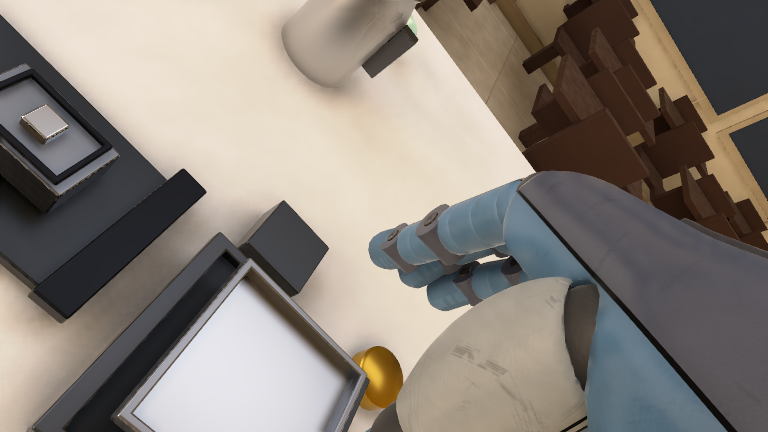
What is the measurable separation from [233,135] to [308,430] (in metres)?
0.313

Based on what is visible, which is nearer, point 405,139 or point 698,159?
point 405,139

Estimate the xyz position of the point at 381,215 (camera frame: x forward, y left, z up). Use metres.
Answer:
(0.679, 0.003, 0.001)

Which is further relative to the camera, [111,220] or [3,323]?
[111,220]

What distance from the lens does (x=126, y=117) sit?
47.2 centimetres

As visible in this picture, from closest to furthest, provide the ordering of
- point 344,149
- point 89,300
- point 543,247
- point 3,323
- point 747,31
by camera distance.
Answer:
1. point 543,247
2. point 3,323
3. point 89,300
4. point 344,149
5. point 747,31

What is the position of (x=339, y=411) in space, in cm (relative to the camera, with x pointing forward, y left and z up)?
(41.9, 3.6, -15.9)

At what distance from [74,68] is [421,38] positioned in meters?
0.644

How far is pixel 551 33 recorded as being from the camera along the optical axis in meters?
4.379

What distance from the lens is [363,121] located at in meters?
0.731

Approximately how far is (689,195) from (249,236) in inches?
136.35

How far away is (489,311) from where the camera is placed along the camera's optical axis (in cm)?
8.3

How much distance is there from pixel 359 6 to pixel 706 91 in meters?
4.539

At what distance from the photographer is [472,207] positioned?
13.6cm

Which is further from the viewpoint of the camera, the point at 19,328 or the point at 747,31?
the point at 747,31

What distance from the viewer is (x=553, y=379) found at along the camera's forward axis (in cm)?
7.4

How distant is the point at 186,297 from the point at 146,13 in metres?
0.316

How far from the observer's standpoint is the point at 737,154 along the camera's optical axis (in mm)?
4409

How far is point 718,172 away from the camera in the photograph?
4.572m

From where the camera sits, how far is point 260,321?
1.339 feet

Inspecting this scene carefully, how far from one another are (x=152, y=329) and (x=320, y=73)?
414 mm

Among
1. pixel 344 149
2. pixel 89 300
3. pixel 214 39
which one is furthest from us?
pixel 344 149

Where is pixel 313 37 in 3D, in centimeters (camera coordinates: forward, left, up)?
(64.1, 8.8, 22.2)
